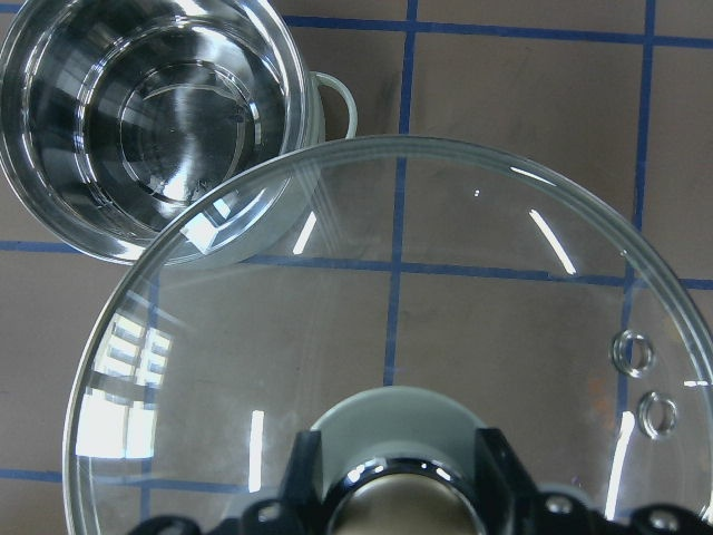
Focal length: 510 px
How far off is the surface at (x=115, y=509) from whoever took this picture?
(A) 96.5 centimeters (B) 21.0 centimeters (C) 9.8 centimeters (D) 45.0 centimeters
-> (B)
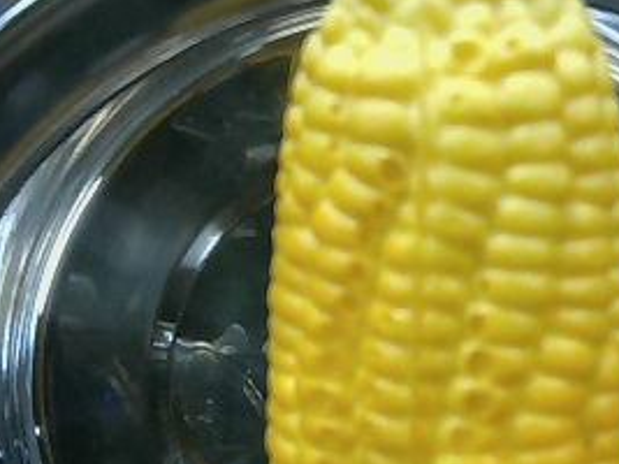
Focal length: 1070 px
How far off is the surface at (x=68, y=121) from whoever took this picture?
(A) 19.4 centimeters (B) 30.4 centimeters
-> (A)
